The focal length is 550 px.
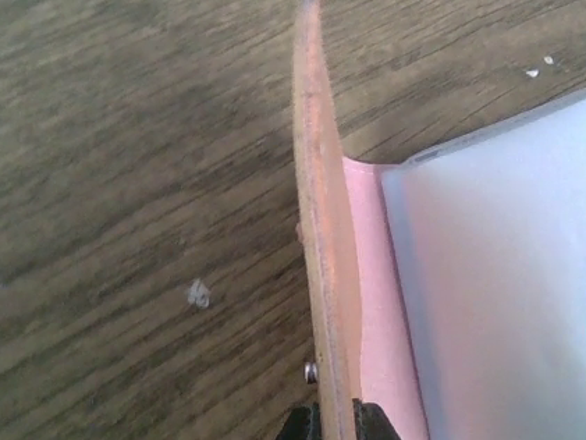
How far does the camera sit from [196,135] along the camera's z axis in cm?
13.7

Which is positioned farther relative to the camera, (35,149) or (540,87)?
(540,87)

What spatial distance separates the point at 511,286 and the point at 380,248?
33 mm

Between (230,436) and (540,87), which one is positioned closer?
(230,436)

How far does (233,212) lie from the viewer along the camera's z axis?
0.135 meters

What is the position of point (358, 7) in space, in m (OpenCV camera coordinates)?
(0.019, -0.060, 0.155)

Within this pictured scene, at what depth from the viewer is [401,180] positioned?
139mm

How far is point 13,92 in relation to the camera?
0.425 ft

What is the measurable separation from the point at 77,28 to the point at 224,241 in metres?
0.062

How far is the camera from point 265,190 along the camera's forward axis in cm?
13.8

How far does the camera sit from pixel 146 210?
0.428 ft

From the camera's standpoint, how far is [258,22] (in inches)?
5.79

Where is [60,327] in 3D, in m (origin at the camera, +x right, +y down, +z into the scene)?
(-0.050, 0.023, 0.121)

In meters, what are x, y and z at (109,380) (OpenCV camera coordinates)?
(-0.040, 0.035, 0.121)

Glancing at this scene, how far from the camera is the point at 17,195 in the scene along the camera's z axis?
4.92 inches

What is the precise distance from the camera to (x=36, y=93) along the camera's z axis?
0.429 ft

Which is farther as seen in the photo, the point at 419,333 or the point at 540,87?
the point at 540,87

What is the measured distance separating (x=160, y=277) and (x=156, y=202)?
0.058 feet

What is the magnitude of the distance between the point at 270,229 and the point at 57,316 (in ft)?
0.169

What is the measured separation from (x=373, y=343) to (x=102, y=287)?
0.211 feet

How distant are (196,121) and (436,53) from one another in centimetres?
7.3
